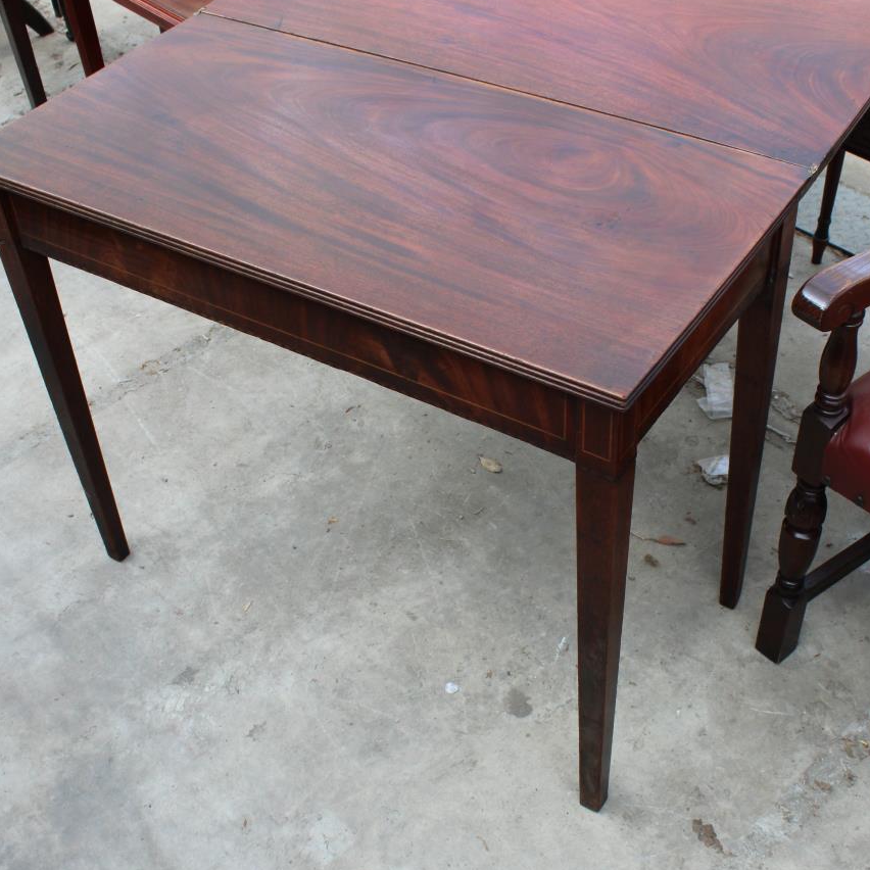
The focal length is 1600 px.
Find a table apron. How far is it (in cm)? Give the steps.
Pixel: (309, 329)
Opposite edges: (10, 213), (575, 430)
Apparent size = √((575 - 10)² + (430 - 213)²) = 605 px
Actual size ≈ 75.8 cm
Depth = focal length · actual size / apparent size = 1600 · 75.8 / 605 = 200.5 cm
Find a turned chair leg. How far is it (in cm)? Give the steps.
Pixel: (791, 571)
Opposite edges: (773, 661), (811, 483)
Apparent size = √((811 - 773)² + (661 - 483)²) = 182 px
Actual size ≈ 26.8 cm
Depth = focal length · actual size / apparent size = 1600 · 26.8 / 182 = 235.6 cm
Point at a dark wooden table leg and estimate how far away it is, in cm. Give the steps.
Pixel: (753, 408)
Opposite edges: (725, 605), (792, 212)
Apparent size = √((792 - 725)² + (605 - 212)²) = 399 px
Actual size ≈ 58.2 cm
Depth = focal length · actual size / apparent size = 1600 · 58.2 / 399 = 233.4 cm
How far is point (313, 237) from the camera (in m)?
1.953
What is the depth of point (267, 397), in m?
3.031
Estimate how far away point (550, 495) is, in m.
2.795
